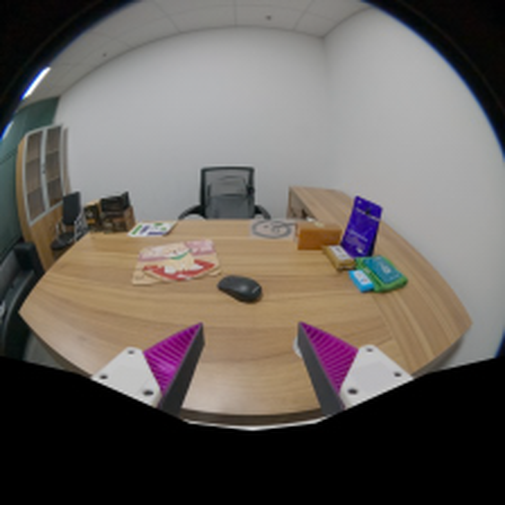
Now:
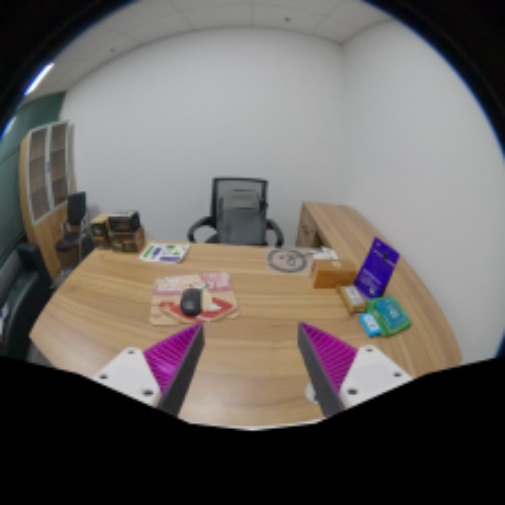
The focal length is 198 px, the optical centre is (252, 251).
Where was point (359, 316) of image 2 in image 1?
[348, 273]
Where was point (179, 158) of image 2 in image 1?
[168, 154]
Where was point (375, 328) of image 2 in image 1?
[367, 282]
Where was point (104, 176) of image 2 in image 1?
[97, 176]
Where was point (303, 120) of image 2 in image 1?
[287, 110]
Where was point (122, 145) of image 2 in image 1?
[114, 144]
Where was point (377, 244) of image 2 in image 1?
[359, 202]
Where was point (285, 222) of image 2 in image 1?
[273, 207]
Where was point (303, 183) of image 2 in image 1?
[290, 171]
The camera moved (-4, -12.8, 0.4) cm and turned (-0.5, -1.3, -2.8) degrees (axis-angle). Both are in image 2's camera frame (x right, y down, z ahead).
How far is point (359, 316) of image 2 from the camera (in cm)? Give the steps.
Match in image 1: (348, 273)
Lens distortion: too large to triangulate
Depth ≈ 52.6 cm
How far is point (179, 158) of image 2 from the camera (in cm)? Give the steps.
Match in image 1: (168, 154)
Lens distortion: too large to triangulate
Depth ≈ 167.1 cm
